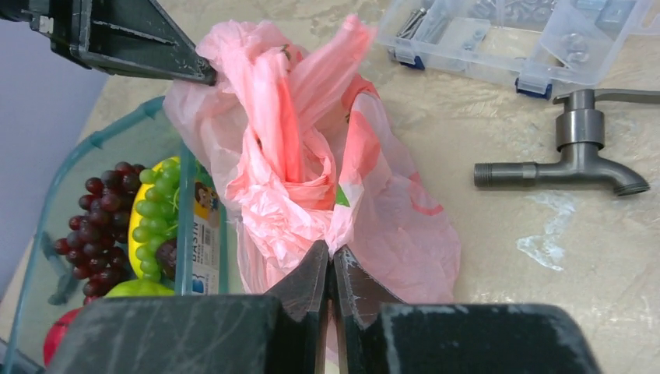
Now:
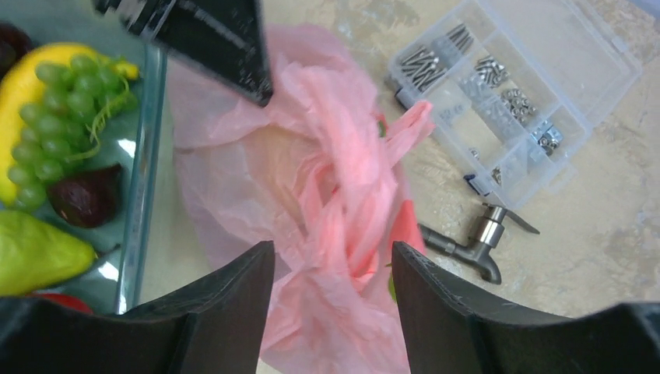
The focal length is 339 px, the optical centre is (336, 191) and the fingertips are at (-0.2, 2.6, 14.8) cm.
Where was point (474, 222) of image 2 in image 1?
[556, 129]
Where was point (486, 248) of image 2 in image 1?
[589, 148]
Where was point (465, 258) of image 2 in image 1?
[561, 175]
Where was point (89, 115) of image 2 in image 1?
[172, 194]
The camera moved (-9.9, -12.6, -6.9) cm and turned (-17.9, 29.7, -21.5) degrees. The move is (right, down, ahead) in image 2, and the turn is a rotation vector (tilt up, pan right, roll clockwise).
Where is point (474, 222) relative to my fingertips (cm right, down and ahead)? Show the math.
Same point in image 1: (556, 129)
Lens distortion: small
Without the rotation = (556, 129) rotated by (17.9, -29.7, 21.5) degrees = (390, 81)
Disparity in y = 81 - 222 = -141 px
Pixels from centre = 81 - 191 = -110 px
Depth = (focal length * move down - pixels from centre * move ahead) / disparity = (339 * (-12.6) - (-110) * (-6.9)) / (-141) = (-4271.4 - 759) / (-141) = -5030.4 / (-141) = 35.7 cm
Right of the camera = (x - centre x) * depth / focal length = (474 - 336) * 35.7 / 339 = 14.5 cm
Down from the camera = (y - centre y) * depth / focal length = (222 - 191) * 35.7 / 339 = 3.3 cm
Offset = (right, down, depth) - fingertips = (14.5, 3.3, 35.7) - (-0.2, 2.6, 14.8) = (14.7, 0.7, 20.9) cm
If I closed now, would that point be between the fingertips? no
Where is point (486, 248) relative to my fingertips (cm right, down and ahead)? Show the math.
Same point in image 1: (589, 148)
Lens distortion: small
Without the rotation = (589, 148) rotated by (17.9, -29.7, 21.5) degrees = (402, 108)
Disparity in y = 108 - 248 = -140 px
Pixels from centre = 108 - 191 = -83 px
Depth = (focal length * move down - pixels from centre * move ahead) / disparity = (339 * (-12.6) - (-83) * (-6.9)) / (-140) = (-4271.4 - 572.7) / (-140) = -4844.1 / (-140) = 34.6 cm
Right of the camera ~ 15.5 cm
Down from the camera ~ 5.9 cm
Offset = (right, down, depth) - fingertips = (15.5, 5.9, 34.6) - (-0.2, 2.6, 14.8) = (15.7, 3.3, 19.8) cm
If I closed now, would that point be between the fingertips? no
